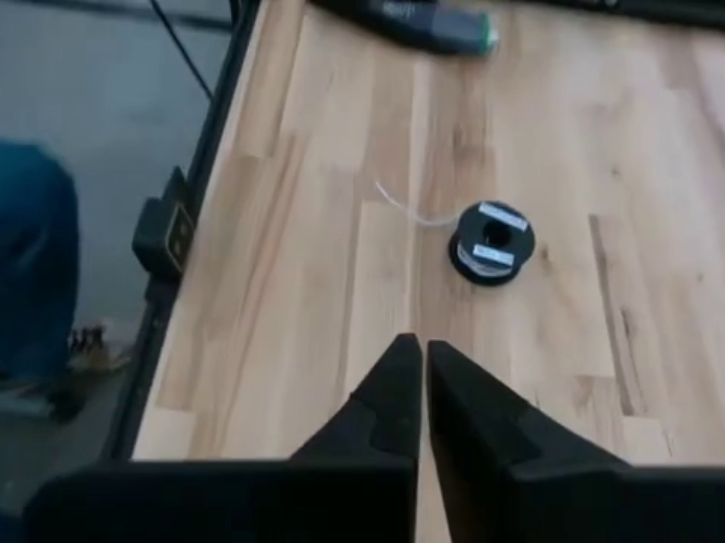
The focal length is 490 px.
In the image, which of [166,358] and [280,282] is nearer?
[166,358]

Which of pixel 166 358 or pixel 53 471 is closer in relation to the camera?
pixel 166 358

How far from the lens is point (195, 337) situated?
380 millimetres

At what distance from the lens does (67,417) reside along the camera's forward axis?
1.030 meters

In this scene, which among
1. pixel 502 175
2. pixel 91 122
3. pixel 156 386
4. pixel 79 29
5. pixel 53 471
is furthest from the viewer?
pixel 79 29

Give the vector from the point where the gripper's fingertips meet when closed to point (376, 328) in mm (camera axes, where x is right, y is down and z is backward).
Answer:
(-2, 27, -288)

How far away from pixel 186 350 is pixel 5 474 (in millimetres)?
897

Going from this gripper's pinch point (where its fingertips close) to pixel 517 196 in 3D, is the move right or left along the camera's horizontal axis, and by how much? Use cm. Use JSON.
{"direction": "right", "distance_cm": 13.7}

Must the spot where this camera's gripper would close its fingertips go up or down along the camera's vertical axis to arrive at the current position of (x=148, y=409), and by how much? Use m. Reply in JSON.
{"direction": "down", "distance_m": 0.080}

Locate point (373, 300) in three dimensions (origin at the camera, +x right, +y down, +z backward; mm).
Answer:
(10, 25, -408)

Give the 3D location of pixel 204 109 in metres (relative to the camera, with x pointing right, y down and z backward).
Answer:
(-0.472, -0.486, -1.480)

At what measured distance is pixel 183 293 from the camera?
39.6 cm

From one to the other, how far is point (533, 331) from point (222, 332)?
254 millimetres

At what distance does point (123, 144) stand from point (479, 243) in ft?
4.272

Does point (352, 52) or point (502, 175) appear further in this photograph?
point (352, 52)

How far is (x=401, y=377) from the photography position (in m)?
0.082

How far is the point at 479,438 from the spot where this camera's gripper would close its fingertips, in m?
0.043

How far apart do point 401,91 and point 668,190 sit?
299 millimetres

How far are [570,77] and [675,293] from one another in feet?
0.923

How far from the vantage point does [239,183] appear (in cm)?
45.2

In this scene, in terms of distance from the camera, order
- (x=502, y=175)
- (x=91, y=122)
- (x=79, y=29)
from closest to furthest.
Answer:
1. (x=502, y=175)
2. (x=91, y=122)
3. (x=79, y=29)

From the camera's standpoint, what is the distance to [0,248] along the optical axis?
0.606 metres

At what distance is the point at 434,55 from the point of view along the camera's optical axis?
560 millimetres

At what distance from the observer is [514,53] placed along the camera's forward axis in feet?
1.885

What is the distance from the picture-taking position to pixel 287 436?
0.352 metres

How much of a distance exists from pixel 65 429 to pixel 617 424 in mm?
1064

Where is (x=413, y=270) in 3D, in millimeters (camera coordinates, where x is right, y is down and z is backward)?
(44, -1, -425)
